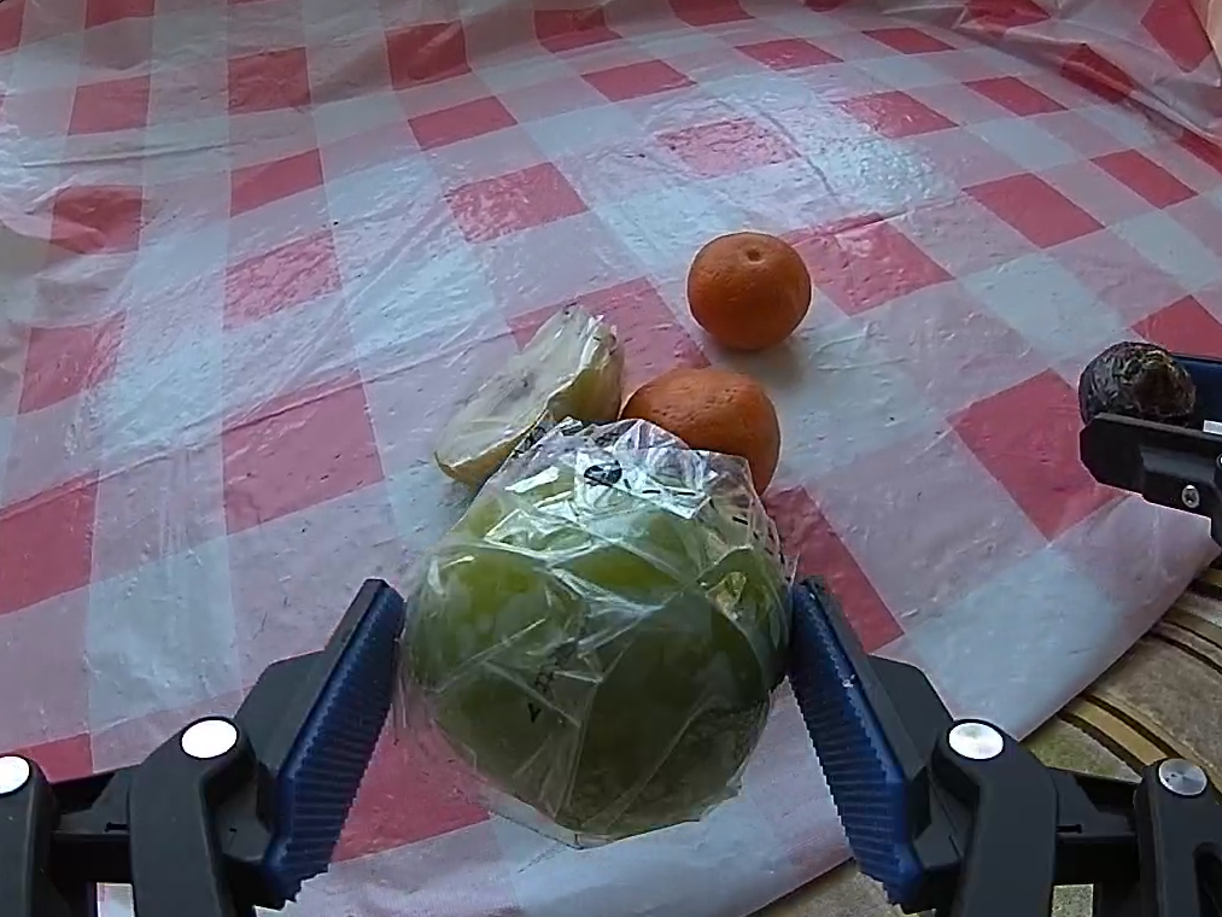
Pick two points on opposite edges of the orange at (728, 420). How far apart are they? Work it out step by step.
Real size ≈ 3.8 cm
Opposite edges: (652, 379), (779, 448)
Size in pixels = √((779 - 652)² + (448 - 379)²) = 145 px
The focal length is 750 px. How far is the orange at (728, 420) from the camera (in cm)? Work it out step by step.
Distance from the camera = focal length × real size / size in pixels = 750 × 3.8 / 145 = 19.7 cm
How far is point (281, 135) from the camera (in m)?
0.418
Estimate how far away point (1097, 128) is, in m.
0.371
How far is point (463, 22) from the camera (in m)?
0.477
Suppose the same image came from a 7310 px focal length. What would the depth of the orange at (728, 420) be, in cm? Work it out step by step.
Distance from the camera = focal length × real size / size in pixels = 7310 × 3.8 / 145 = 191.6 cm
